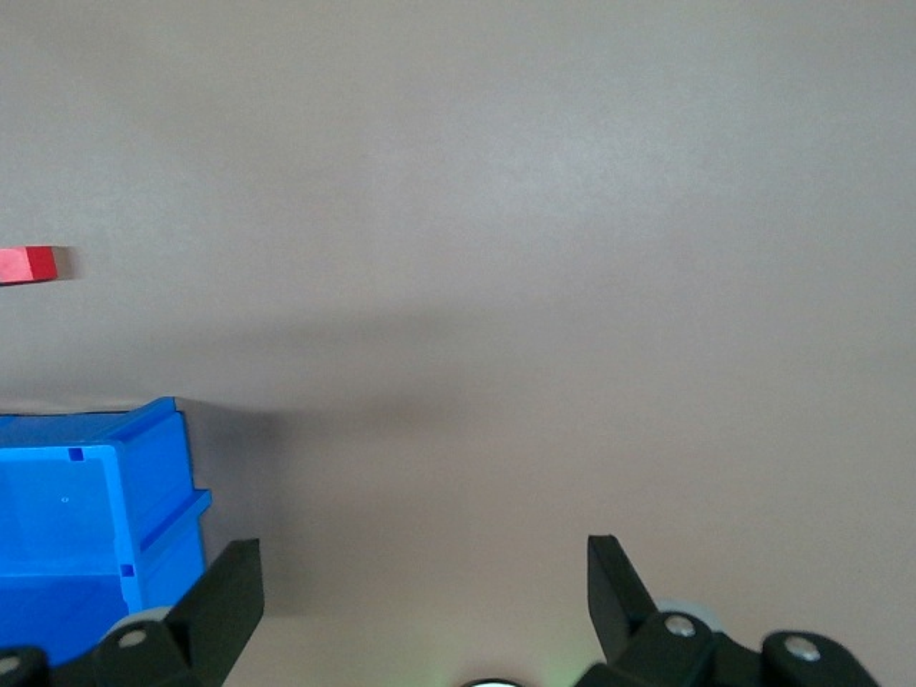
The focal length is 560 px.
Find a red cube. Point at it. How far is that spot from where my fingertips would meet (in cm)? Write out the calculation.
Where the fingertips would meet: pixel (425, 547), depth ≈ 16.4 cm
Red cube: pixel (26, 264), depth ≈ 56.5 cm
Ahead = object depth − fingertip depth = 56.5 − 16.4 = 40.1 cm
Right of the fingertips ≈ -43.7 cm
Down from the fingertips ≈ -14.4 cm
Total distance = √(ahead² + right² + down²) = √(40.1² + (-43.7)² + (-14.4)²) = 61.0 cm
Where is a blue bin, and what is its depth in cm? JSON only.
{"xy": [122, 566], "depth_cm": 51.0}
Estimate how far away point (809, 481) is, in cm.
62.2
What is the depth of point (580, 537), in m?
0.65
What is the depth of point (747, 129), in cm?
54.9
